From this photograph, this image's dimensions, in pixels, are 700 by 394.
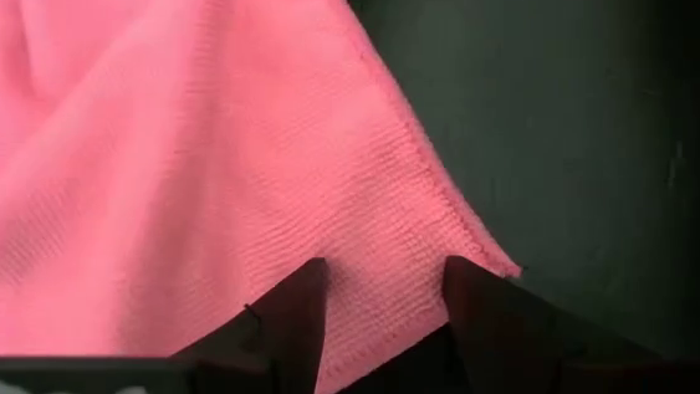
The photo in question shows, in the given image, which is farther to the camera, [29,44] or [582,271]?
[29,44]

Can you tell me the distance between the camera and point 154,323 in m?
0.11

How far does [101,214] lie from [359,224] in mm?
77

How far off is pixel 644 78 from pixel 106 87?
0.526ft

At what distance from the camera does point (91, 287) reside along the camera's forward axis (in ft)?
0.37

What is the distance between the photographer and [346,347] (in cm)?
10.7

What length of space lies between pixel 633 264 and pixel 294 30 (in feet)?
0.39

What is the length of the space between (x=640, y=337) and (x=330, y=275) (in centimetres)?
8.2

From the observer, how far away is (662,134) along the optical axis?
0.368ft

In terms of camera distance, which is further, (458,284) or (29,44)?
(29,44)

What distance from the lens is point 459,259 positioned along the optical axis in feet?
0.34

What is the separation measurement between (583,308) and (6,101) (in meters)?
0.19

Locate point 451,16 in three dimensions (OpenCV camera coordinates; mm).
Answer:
(31, -55, 124)

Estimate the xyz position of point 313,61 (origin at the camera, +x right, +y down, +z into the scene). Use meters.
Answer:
(-0.011, -0.041, 0.123)

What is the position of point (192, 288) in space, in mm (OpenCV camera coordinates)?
(-45, 26, 114)

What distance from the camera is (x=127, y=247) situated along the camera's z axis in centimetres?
11.3

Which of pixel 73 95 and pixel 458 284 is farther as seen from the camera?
pixel 73 95

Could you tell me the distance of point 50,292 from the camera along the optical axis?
0.380ft

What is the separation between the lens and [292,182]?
116 mm

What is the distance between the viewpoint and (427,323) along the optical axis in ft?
0.35

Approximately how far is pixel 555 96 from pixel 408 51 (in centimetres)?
4.4
